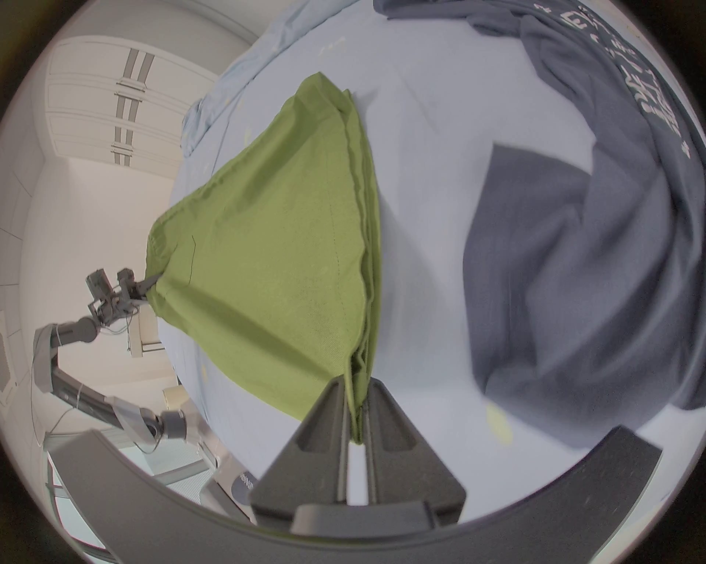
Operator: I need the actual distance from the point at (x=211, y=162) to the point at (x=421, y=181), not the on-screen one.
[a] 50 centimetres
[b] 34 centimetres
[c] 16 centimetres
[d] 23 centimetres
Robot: [a]
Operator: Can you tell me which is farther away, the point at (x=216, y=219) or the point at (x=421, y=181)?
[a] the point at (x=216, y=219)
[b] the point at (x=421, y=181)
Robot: [a]
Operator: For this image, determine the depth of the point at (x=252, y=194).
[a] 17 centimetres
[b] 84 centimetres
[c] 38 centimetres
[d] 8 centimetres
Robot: [a]
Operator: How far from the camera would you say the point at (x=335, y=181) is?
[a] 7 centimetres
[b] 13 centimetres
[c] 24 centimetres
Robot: [b]
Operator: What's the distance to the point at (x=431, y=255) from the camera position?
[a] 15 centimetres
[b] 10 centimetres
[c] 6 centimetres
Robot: [b]
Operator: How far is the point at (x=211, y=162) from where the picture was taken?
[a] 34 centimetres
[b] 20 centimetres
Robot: [a]
